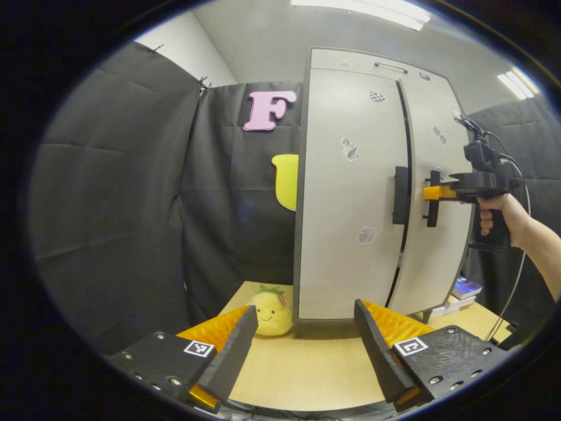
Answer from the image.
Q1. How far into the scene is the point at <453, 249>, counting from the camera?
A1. Around 372 mm.

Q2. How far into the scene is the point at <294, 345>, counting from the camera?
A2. Around 470 mm.

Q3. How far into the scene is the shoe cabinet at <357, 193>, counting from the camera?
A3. Around 406 mm.

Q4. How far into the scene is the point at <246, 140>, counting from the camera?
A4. Around 920 mm.

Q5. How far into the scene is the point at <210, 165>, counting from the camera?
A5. Around 916 mm.

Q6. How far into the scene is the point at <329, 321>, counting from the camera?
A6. Around 451 mm.

